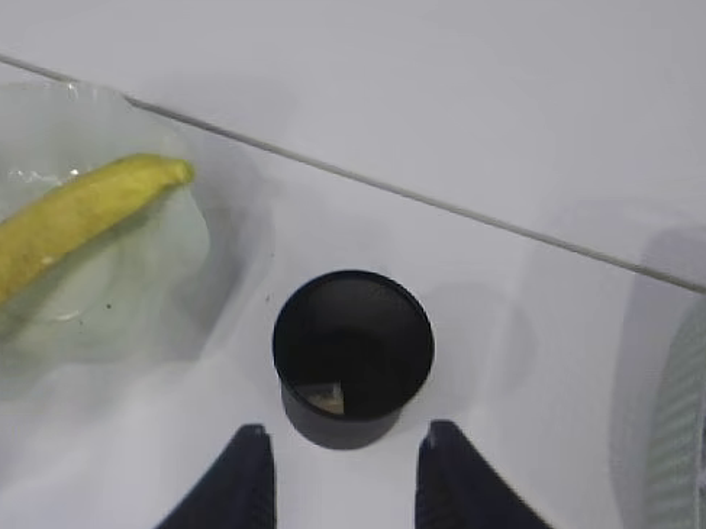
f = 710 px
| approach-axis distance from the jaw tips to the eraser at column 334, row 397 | 10.7 inches |
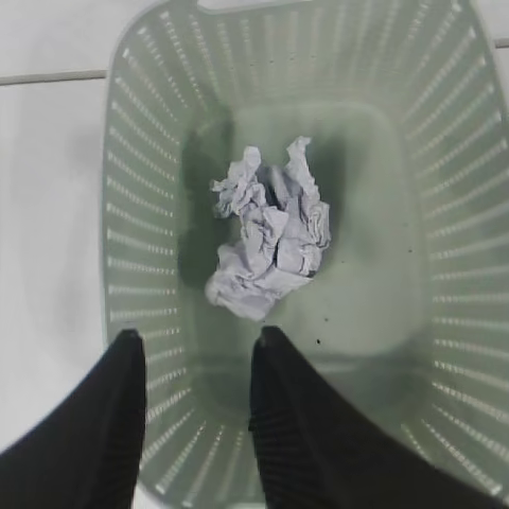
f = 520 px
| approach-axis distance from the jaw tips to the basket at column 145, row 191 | 5.6 inches |
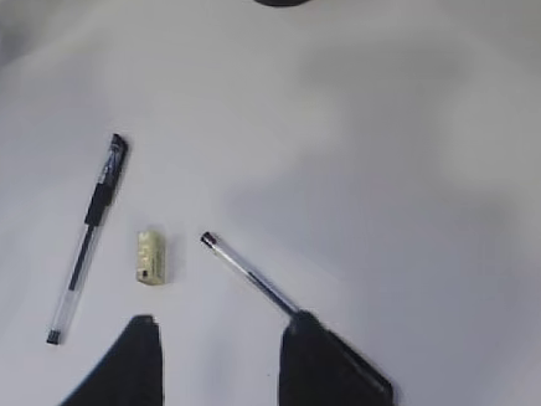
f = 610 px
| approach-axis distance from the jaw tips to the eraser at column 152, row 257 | 9.5 inches |
